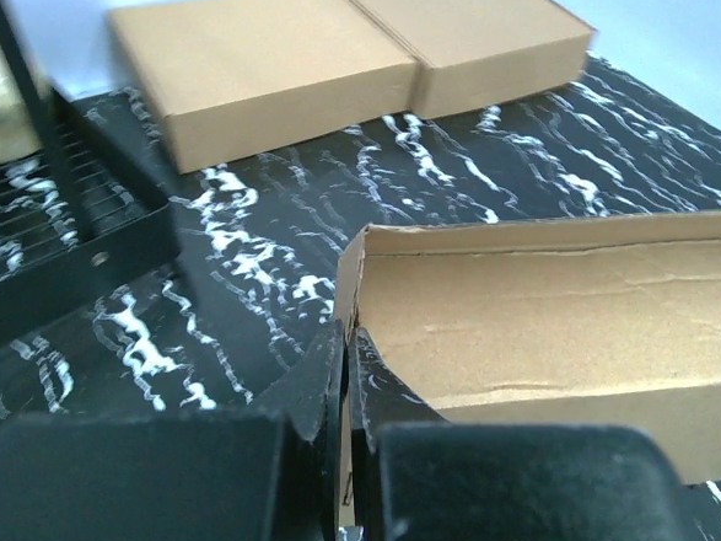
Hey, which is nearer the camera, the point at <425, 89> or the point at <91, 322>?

The point at <425, 89> and the point at <91, 322> differ in depth, and the closer of them is the point at <91, 322>.

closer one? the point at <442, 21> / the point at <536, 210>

Looking at the point at <442, 21> and the point at <536, 210>, the camera sits closer to the point at <536, 210>.

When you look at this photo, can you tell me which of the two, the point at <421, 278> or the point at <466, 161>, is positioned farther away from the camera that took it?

Depth comparison of the point at <421, 278> and the point at <466, 161>: the farther is the point at <466, 161>.

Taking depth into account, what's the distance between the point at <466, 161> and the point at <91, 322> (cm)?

Taking depth into account, the point at <466, 161> and the point at <91, 322> are 37.9 centimeters apart.

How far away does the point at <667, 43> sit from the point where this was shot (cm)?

The distance between the lens and the point at <667, 43> is 67.6 centimeters.

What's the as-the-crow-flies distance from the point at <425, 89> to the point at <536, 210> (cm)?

A string stretched from the point at <425, 89> to the point at <536, 210> would measure 17.3 centimeters.

